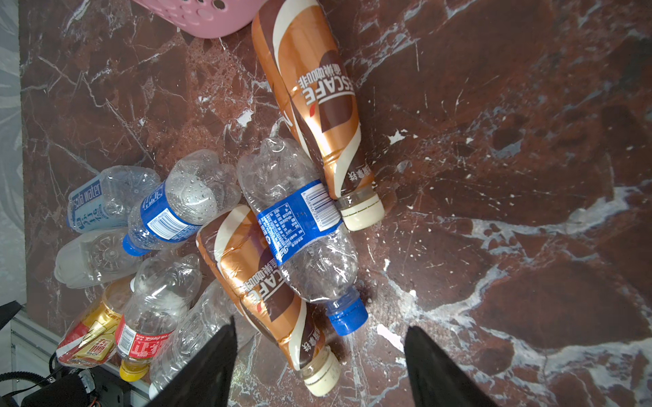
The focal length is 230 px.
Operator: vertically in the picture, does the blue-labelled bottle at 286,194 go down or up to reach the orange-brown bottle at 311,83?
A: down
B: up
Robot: B
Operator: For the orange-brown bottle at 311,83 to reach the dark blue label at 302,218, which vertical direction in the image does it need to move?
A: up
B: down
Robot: B
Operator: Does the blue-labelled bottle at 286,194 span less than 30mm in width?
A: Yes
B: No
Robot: B
